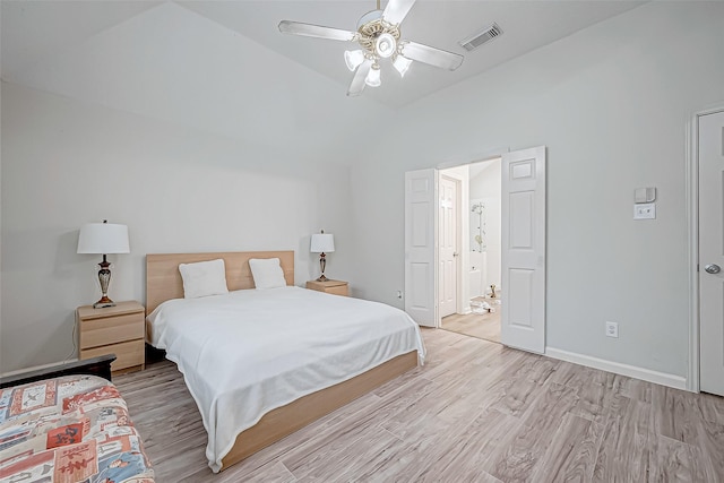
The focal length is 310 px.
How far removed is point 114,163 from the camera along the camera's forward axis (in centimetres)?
311

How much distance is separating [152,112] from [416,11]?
282cm

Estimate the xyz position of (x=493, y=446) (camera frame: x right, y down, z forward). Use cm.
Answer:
(78, 121, 182)

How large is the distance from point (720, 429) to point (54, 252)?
5225mm

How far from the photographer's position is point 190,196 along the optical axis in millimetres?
3604

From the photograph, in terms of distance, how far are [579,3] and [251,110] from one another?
3.32 m

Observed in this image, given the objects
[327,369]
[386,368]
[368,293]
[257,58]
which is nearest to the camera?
[327,369]

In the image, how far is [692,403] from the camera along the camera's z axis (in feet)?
7.34

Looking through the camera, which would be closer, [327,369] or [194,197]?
[327,369]

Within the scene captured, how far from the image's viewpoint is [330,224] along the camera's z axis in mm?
5070

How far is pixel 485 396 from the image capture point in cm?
238

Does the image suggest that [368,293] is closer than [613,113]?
No

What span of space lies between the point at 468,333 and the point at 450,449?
7.58ft

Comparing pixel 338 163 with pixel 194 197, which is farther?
pixel 338 163

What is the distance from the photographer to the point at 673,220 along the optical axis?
2.49 metres

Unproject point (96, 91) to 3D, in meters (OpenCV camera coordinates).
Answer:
(-2.48, -1.41, 2.88)

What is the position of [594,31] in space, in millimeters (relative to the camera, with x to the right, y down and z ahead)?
(2124, -1922, 2811)

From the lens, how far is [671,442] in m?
1.81

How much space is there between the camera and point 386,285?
4789 millimetres

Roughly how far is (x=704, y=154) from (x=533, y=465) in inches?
103

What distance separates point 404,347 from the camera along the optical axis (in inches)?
107

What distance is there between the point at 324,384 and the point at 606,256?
2.73 meters

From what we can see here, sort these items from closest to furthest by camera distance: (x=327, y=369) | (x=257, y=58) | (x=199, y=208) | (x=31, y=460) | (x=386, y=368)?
(x=31, y=460) < (x=327, y=369) < (x=386, y=368) < (x=257, y=58) < (x=199, y=208)
